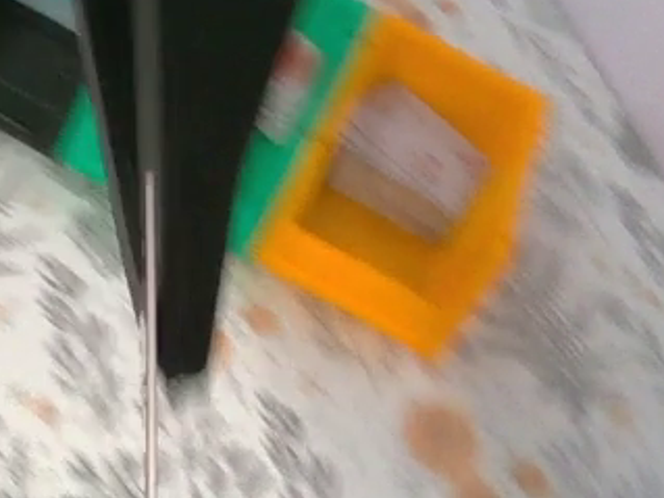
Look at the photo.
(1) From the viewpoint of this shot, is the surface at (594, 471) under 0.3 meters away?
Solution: No
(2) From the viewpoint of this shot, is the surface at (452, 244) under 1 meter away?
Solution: Yes
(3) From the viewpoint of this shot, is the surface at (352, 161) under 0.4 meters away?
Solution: No
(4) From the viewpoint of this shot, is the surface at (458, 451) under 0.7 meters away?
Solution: Yes
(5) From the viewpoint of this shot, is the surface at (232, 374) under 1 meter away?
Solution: Yes
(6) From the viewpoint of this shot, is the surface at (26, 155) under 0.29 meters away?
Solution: No
